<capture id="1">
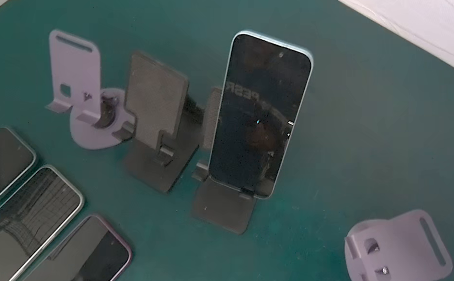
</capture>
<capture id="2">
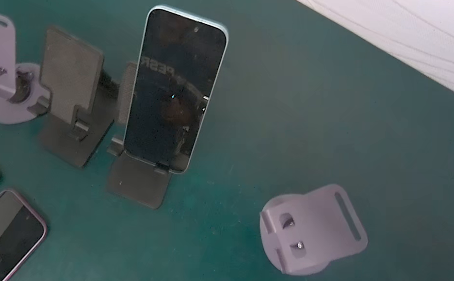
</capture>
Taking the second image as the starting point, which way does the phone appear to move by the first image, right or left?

right

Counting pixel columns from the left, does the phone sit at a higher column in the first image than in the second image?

yes

